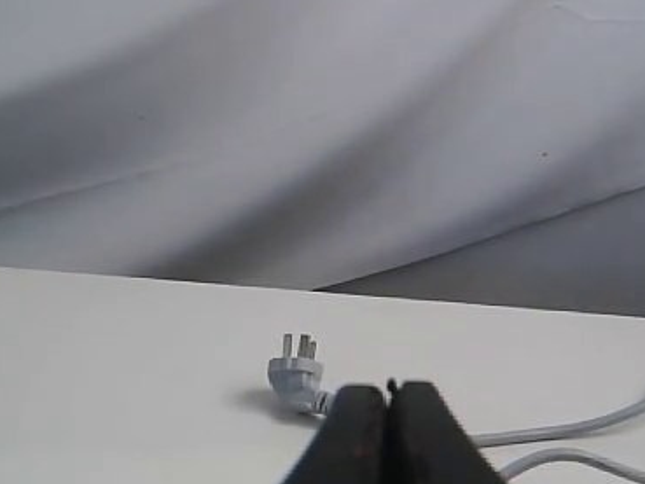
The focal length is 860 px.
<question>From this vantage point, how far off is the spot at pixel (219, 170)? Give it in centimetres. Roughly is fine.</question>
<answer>91</answer>
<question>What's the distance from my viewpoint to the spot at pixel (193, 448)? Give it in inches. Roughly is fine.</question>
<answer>20</answer>
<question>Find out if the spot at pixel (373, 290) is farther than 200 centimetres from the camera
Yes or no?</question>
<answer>no</answer>
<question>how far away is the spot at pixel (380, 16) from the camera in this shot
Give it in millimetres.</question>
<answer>859</answer>
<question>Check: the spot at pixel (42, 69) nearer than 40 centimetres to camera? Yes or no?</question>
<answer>no</answer>
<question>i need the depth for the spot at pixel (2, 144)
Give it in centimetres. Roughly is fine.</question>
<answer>89</answer>
